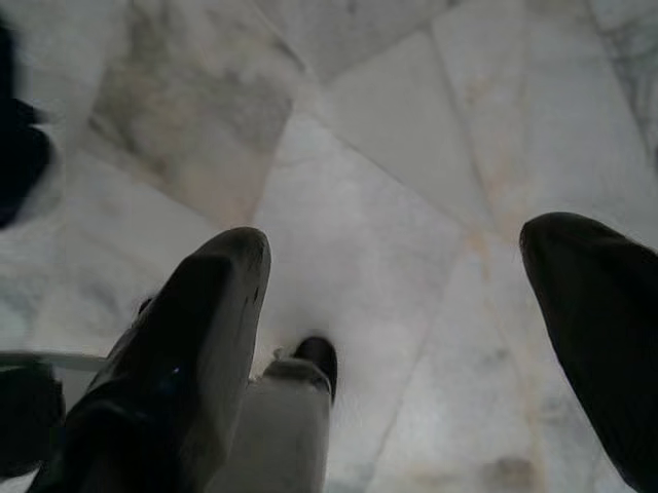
Can you tell how far point (304, 46) is from the camera, in millimeters? 606
nearer the camera? point (333, 199) or point (211, 245) point (211, 245)
Check: point (365, 100) nearer than 1000 mm to camera? True or false? true
How far is point (372, 435) from me, looking through this camera, in millimeters? 632
What's the camera depth reading for point (397, 143), in millimeters? 618
Point (397, 143) from point (365, 100), distance, in millimeters? 79
